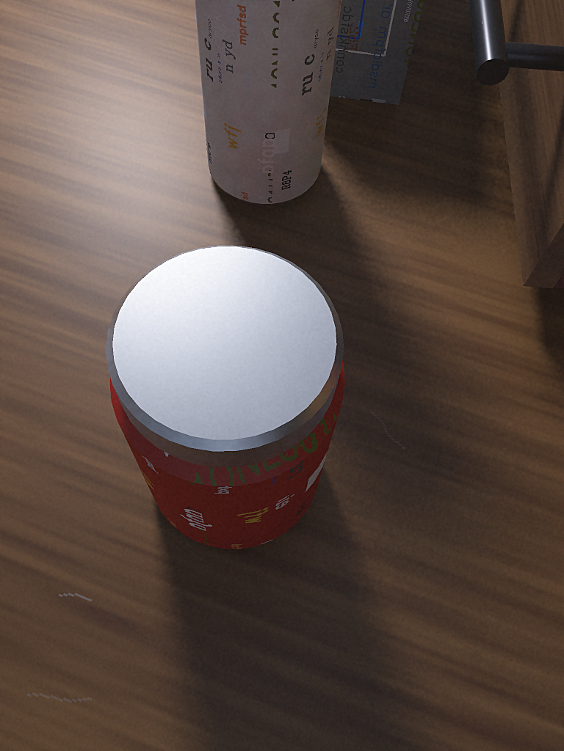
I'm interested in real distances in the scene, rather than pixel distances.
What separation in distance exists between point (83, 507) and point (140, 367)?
0.341ft

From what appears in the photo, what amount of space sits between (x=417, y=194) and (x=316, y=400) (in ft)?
0.625

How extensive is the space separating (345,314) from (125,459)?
4.24 inches

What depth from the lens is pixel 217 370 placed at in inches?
6.03

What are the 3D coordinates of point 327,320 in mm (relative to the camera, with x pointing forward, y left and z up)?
(161, -11, 14)

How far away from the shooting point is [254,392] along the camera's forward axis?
15.1 cm

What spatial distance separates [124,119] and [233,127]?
8.9 centimetres

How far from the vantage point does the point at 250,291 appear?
0.536 ft

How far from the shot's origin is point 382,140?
32.4cm

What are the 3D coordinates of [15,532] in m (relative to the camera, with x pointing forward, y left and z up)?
(0.231, 0.094, -0.055)

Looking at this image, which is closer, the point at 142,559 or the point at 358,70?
the point at 142,559

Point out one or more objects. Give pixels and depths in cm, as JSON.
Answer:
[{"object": "jar", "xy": [228, 389], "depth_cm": 15.1}]

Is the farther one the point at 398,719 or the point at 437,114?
the point at 437,114

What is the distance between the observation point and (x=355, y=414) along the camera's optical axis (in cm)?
25.6

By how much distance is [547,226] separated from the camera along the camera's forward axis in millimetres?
245

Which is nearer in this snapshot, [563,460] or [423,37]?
[563,460]

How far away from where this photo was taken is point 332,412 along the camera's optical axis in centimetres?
17.0

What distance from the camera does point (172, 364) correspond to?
153 millimetres
